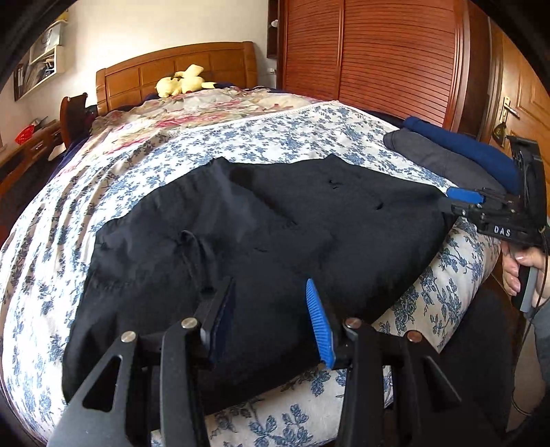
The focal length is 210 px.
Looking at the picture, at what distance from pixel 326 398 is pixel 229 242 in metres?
0.171

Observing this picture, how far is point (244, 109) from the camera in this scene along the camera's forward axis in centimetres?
91.2

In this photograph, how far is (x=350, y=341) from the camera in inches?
2.69

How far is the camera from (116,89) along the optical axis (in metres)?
1.096

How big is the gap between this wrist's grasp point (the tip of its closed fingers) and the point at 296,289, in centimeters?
3.5

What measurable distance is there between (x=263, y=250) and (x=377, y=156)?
46.2 centimetres

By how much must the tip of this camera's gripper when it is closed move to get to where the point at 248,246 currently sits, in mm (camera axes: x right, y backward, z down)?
(-24, -73, -17)

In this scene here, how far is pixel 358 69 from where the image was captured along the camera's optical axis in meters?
0.798

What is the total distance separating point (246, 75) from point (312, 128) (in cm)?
148.6

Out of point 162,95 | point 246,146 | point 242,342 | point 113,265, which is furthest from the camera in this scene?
point 162,95

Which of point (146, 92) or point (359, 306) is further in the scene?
point (146, 92)

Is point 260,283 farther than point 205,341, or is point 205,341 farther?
point 260,283

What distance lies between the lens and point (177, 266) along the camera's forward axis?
0.179m

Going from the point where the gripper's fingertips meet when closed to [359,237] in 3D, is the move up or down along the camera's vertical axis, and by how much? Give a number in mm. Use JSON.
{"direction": "up", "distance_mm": 26}

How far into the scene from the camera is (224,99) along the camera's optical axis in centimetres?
122.6

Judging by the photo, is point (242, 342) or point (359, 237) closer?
point (242, 342)

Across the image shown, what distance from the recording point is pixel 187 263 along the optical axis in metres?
0.183

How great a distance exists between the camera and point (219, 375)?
0.343 ft

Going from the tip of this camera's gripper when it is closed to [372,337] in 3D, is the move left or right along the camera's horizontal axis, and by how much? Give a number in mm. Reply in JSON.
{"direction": "right", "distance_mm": 38}

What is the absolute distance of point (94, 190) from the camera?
35.6 cm

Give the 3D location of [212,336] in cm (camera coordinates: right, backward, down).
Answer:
(-2.2, -6.9, 4.0)

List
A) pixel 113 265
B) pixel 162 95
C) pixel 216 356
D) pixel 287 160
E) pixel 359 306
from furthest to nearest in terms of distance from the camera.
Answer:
pixel 162 95 → pixel 287 160 → pixel 113 265 → pixel 359 306 → pixel 216 356

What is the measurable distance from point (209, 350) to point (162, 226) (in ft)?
0.673

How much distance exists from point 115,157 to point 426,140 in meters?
0.886

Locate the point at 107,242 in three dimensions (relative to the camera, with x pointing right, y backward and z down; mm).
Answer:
(-232, -228, 20)

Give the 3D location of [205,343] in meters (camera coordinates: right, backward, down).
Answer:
(-0.025, -0.066, 0.042)

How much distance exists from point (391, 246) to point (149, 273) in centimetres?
23.3
